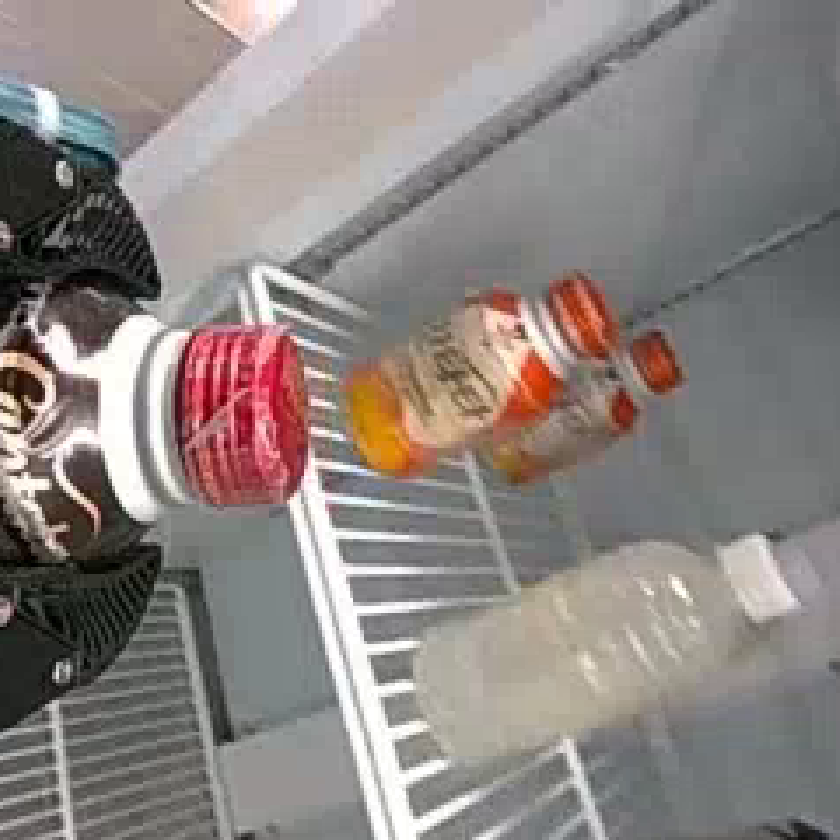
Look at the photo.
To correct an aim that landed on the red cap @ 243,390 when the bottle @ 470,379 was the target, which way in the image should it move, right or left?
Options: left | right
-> right
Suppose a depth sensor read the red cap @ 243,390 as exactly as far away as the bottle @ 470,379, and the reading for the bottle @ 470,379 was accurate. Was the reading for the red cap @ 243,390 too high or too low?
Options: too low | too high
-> too high
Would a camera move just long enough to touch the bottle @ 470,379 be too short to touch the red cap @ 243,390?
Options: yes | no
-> no
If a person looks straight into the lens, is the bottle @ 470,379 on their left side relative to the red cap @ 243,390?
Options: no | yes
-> yes
